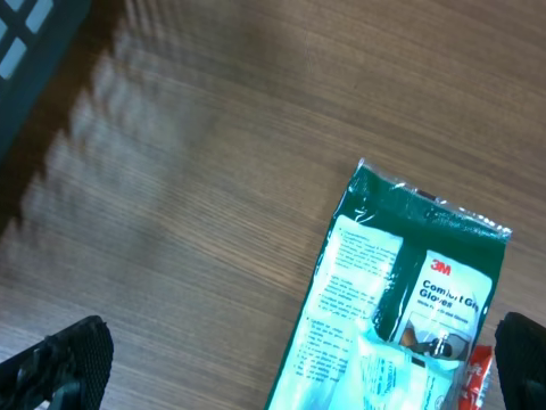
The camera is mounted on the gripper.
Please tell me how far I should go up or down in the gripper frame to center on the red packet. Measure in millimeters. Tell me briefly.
That's 144 millimetres down, gripper frame.

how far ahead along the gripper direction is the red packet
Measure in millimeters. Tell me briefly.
I'd say 104 millimetres.

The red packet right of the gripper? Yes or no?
yes

